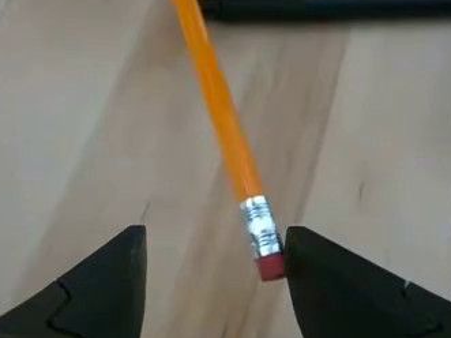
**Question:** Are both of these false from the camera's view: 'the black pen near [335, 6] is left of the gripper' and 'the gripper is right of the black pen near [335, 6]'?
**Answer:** yes

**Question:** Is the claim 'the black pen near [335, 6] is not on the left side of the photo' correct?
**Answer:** yes

